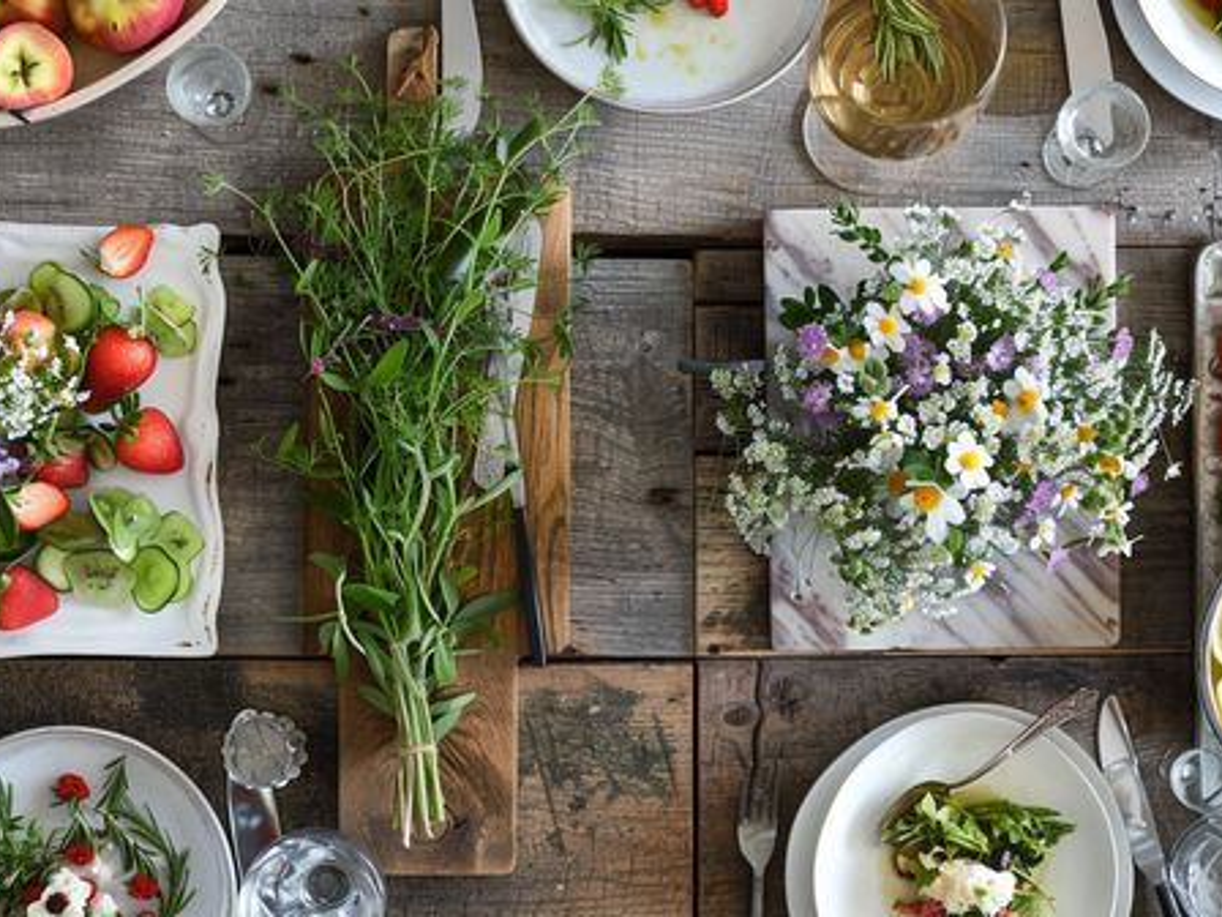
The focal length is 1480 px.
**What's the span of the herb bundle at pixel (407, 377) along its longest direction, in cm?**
42.3 centimetres.

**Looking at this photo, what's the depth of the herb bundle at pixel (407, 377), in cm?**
82.3 centimetres or so.

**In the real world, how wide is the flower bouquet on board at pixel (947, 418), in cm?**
I'd say 25.2 centimetres.

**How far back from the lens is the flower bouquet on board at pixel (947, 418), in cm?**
Roughly 80.0 centimetres from the viewpoint.

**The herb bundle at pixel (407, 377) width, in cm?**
14.5 centimetres

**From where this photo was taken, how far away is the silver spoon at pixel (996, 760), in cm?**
I'd say 86.6 centimetres.

